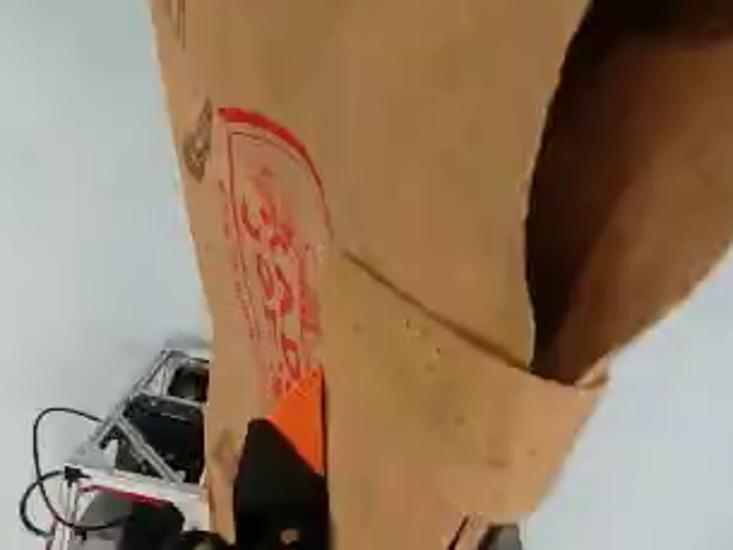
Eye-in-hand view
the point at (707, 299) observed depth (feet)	4
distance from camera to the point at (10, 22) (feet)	4
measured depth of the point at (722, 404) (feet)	5
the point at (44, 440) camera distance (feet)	4
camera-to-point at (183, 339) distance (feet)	4
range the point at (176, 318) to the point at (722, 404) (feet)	4
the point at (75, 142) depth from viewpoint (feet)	4
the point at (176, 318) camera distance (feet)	4
